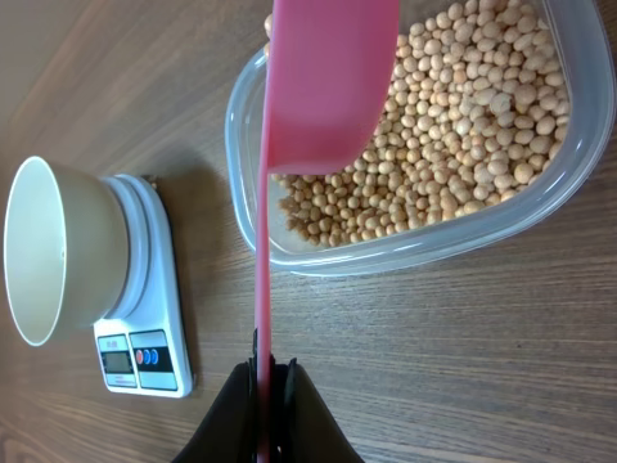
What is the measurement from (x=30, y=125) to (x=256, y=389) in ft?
2.505

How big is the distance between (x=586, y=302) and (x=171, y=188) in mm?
326

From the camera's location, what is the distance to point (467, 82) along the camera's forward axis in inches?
7.44

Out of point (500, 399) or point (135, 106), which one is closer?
point (500, 399)

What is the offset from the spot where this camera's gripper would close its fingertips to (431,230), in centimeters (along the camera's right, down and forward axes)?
(5.4, -3.5, 6.6)

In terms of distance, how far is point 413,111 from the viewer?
0.207 m

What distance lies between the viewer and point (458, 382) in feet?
0.723

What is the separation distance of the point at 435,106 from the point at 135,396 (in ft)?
1.334

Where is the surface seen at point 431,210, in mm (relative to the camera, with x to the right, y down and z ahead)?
(53, -9, 189)

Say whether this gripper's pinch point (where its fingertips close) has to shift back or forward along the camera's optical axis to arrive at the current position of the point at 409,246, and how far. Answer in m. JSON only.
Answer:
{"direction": "forward", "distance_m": 0.069}

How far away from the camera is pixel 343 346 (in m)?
0.264

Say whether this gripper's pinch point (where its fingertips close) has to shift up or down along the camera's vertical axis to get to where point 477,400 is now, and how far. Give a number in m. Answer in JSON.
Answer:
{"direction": "down", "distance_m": 0.049}

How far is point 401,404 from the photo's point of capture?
0.785 ft

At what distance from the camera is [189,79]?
0.370 m

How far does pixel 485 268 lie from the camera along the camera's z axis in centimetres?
21.3

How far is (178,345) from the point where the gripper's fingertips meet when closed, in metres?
0.285

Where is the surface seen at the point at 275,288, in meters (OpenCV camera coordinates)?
(-0.024, 0.041, 0.300)

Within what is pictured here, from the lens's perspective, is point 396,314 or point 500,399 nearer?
point 500,399

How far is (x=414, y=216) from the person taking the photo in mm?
194

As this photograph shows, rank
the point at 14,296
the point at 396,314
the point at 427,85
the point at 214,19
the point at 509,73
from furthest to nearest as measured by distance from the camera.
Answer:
the point at 14,296
the point at 214,19
the point at 396,314
the point at 427,85
the point at 509,73

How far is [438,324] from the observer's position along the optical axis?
0.744 ft

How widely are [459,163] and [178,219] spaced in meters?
0.268

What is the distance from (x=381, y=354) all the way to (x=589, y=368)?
0.099m

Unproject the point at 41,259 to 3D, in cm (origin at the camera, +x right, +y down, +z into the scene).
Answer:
(-28.1, 2.9, 41.4)

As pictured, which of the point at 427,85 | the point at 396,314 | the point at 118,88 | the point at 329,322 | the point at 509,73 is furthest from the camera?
the point at 118,88

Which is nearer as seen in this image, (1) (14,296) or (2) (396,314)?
(2) (396,314)

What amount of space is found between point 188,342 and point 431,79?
0.291 metres
